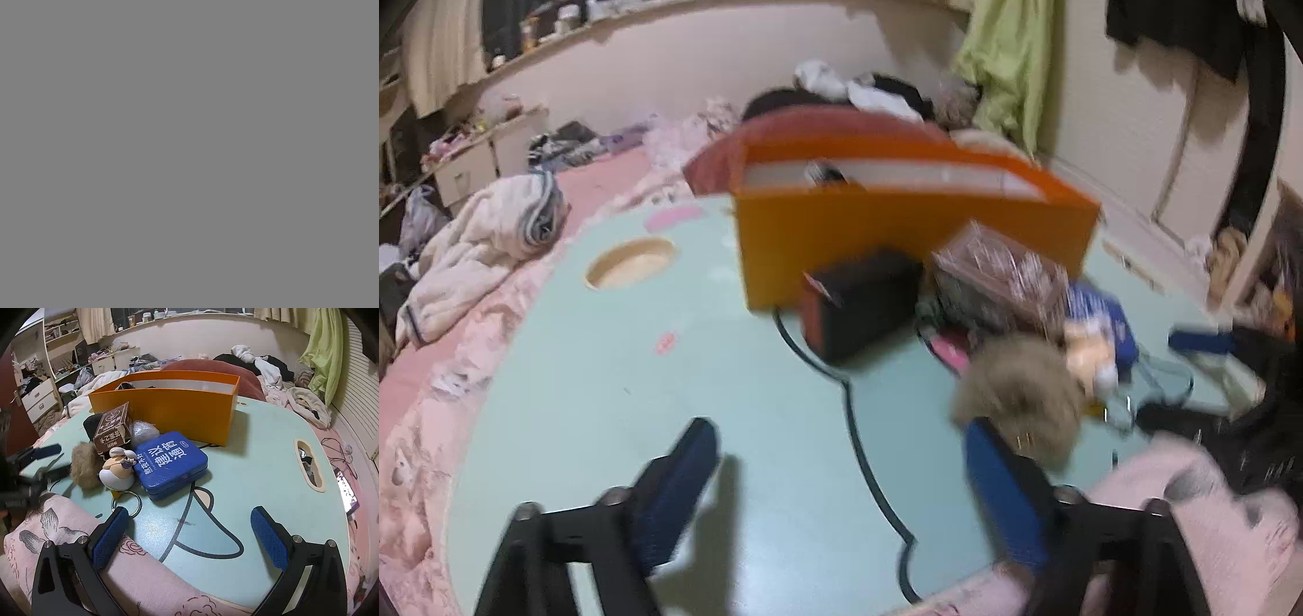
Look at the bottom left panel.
Is the blue case at pixel <169, 463> or the orange box at pixel <170, 407> the nearer one?
(1) the orange box
(2) the blue case
=> 2
Is the brown carton at pixel <114, 427> or the pale green lap table at pixel <249, 454> the nearer one?
(1) the pale green lap table
(2) the brown carton
=> 2
Is the white figure keychain at pixel <117, 471> or point <269, 543> the nearer one?
(1) the white figure keychain at pixel <117, 471>
(2) point <269, 543>
=> 2
